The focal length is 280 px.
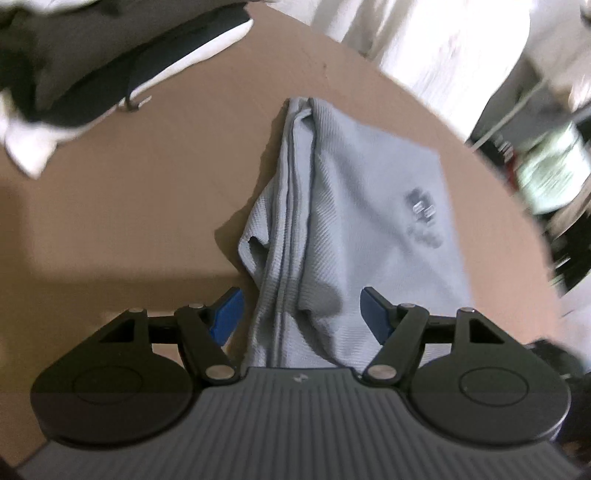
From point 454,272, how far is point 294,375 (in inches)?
11.30

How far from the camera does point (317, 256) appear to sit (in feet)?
0.648

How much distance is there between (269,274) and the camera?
182 millimetres

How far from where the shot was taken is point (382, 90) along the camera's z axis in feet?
1.552

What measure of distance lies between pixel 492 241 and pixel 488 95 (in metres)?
0.684

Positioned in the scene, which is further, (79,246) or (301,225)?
(301,225)

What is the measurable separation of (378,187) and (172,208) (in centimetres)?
19.8

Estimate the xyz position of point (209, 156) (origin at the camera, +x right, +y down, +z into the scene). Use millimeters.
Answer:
(-73, -69, 211)

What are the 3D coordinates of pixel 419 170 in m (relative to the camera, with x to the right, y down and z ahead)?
(0.166, -0.097, 0.348)

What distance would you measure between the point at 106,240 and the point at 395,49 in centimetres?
84.3

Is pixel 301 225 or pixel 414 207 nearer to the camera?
pixel 301 225

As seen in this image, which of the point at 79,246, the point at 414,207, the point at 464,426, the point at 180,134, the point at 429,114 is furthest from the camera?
the point at 429,114

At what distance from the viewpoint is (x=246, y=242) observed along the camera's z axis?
0.620ft

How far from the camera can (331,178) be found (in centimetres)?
24.6

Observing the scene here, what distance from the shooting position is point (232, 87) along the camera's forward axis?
10.28 inches

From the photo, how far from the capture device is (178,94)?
0.222 metres

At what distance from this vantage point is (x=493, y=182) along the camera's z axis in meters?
0.607

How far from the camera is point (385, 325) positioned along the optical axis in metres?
0.113

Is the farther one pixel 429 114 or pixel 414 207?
pixel 429 114

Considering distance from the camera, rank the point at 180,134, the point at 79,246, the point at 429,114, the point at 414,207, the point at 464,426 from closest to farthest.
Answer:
1. the point at 464,426
2. the point at 79,246
3. the point at 180,134
4. the point at 414,207
5. the point at 429,114

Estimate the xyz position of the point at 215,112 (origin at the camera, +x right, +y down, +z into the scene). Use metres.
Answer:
(-0.077, -0.120, 0.232)

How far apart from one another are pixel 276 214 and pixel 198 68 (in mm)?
207

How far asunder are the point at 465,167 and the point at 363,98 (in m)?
0.290
